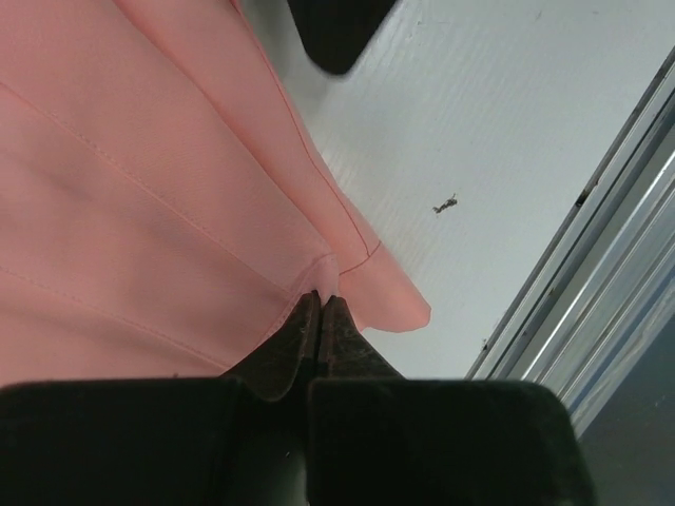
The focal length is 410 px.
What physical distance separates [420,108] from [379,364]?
0.388 ft

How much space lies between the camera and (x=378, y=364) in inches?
3.37

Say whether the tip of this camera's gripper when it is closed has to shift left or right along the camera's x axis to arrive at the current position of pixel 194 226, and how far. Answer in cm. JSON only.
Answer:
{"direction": "left", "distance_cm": 5.0}

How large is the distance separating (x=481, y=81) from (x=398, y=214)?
64 millimetres

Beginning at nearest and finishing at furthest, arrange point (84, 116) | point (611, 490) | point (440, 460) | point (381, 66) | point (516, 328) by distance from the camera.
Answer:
point (440, 460), point (84, 116), point (381, 66), point (516, 328), point (611, 490)

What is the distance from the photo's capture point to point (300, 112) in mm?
154

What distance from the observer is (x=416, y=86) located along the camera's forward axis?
16.2cm

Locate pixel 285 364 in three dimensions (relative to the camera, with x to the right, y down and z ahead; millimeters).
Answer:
(-11, 22, 85)

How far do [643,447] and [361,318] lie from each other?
302mm

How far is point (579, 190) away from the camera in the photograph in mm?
208

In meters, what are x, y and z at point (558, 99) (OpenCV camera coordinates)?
(0.098, -0.071, 0.183)

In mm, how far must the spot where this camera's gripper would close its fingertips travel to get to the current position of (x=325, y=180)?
49

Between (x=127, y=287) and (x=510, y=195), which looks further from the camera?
(x=510, y=195)

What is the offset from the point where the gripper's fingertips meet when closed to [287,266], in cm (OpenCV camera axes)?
(-1.6, -1.3, 2.4)

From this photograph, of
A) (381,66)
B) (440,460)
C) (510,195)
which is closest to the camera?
(440,460)

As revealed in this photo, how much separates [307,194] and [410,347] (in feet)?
0.343

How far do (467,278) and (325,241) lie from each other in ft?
0.270

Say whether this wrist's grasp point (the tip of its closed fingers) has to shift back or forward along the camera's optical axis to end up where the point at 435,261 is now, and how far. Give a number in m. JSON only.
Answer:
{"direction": "forward", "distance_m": 0.051}

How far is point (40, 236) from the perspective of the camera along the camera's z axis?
0.147 metres

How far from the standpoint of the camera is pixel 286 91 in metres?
0.147

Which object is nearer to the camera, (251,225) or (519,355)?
(251,225)

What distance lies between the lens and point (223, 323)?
0.588 ft

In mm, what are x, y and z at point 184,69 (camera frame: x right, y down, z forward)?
(-52, -63, 136)

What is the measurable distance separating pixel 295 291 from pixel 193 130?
0.076m

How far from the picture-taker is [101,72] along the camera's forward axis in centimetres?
13.0

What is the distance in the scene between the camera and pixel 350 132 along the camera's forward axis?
0.162 m
